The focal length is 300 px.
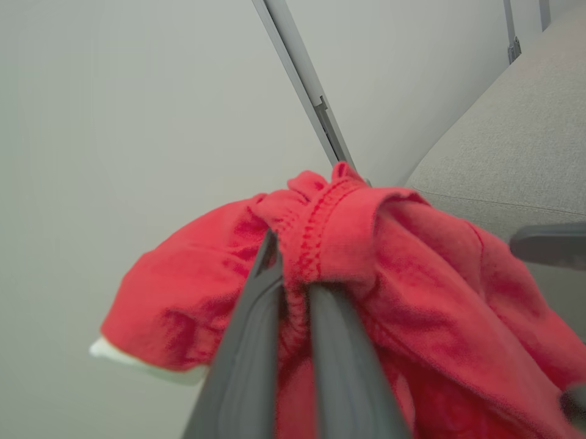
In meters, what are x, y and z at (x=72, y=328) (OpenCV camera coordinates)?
(-0.369, 0.183, 0.503)

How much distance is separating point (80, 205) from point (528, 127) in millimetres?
749

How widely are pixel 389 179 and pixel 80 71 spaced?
0.81 meters

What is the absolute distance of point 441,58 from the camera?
99.0cm

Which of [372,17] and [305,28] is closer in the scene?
[305,28]

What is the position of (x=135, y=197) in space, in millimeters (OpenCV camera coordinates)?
(-275, -38, 525)

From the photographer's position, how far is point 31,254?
1.487 feet

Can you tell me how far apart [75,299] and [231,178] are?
34.3cm

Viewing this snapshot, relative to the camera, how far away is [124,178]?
0.51 m

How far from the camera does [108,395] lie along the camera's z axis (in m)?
0.56

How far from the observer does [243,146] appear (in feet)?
2.06

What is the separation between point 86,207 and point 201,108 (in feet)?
0.85

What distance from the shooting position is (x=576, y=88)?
481mm

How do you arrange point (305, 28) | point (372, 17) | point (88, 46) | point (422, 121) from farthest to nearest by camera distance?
point (422, 121) > point (372, 17) > point (305, 28) > point (88, 46)

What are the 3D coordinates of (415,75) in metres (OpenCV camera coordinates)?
(0.392, -0.461, 0.923)

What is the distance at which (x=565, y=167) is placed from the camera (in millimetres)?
384

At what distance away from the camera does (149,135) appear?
0.52m

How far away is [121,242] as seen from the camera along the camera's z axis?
524mm

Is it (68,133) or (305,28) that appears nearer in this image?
(68,133)

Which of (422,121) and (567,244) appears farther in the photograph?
(422,121)

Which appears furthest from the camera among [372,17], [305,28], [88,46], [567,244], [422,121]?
[422,121]

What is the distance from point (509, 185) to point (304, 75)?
484 millimetres
